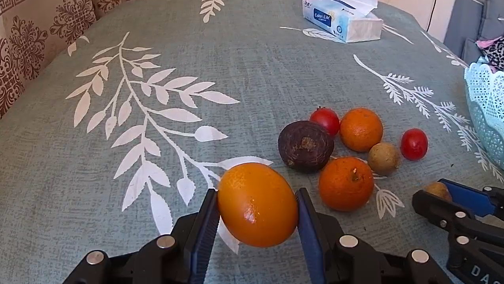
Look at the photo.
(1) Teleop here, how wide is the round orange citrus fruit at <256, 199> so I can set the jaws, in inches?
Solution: About 1.4 in
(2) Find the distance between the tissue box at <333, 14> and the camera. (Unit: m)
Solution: About 0.345 m
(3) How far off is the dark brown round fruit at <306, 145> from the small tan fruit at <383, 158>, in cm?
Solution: About 6.3 cm
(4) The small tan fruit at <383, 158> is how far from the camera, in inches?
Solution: About 6.8 in
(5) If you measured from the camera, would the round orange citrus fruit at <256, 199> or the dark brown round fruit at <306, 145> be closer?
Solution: The round orange citrus fruit
